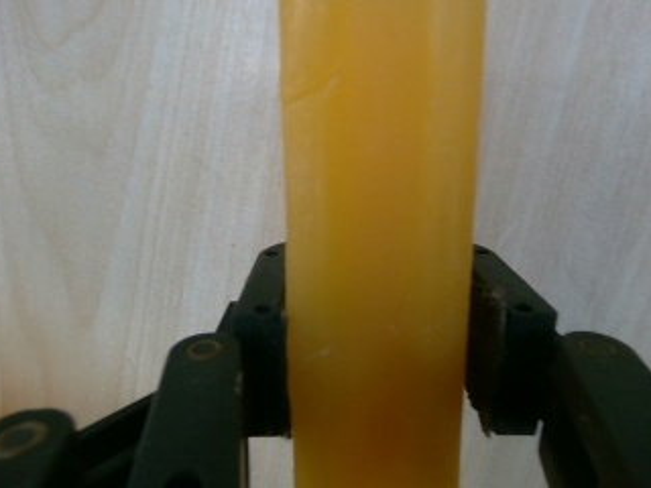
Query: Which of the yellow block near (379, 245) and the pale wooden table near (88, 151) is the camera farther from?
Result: Of the yellow block near (379, 245) and the pale wooden table near (88, 151), the more remote from the camera is the pale wooden table.
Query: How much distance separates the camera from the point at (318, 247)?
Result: The photo places the point at (318, 247) at a depth of 7.2 centimeters.
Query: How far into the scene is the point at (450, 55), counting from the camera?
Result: In this image, the depth of the point at (450, 55) is roughly 6.6 centimeters.
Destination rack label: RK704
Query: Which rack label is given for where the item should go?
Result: RK704
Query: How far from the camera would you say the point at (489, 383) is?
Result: The estimated depth of the point at (489, 383) from the camera is 7.7 centimeters.
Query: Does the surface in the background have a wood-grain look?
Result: Yes, it has a pale wood-grain look.
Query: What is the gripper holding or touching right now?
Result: A long, smooth yellow-orange object
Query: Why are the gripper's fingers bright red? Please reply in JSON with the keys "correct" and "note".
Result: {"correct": false, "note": "The gripper's fingers are black, not bright red."}
